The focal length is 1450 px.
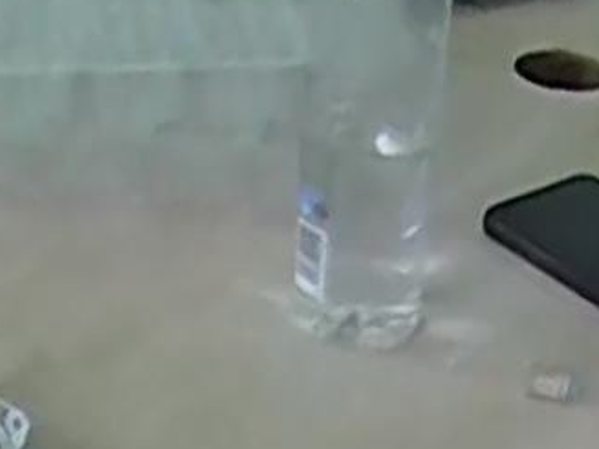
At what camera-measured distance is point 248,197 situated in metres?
0.68

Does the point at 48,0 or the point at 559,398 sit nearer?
the point at 559,398

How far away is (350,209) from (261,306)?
0.07m

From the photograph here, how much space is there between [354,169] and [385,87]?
36 millimetres

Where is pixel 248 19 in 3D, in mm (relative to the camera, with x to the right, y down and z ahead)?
(-27, -109, 770)

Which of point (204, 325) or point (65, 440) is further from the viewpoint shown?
point (204, 325)

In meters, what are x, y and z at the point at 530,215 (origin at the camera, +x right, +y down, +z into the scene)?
(0.113, -0.004, 0.703)

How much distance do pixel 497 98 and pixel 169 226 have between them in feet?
0.88

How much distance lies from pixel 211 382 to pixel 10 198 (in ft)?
0.52

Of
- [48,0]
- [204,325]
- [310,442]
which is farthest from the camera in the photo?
[48,0]

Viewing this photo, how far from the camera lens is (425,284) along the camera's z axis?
646mm

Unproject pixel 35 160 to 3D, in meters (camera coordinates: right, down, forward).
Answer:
(-0.122, -0.030, 0.687)

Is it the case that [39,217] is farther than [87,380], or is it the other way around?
[39,217]

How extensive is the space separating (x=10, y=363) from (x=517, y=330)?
213 millimetres

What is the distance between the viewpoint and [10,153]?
68.9cm

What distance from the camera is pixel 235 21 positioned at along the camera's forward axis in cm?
77.3

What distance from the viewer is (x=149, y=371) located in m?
0.59

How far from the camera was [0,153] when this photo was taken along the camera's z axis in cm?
68.8

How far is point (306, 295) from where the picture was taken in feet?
2.03

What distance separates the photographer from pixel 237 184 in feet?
2.24

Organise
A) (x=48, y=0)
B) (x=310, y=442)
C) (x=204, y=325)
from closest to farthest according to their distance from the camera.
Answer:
(x=310, y=442)
(x=204, y=325)
(x=48, y=0)

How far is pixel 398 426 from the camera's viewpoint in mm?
573

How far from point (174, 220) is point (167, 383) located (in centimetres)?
11.6
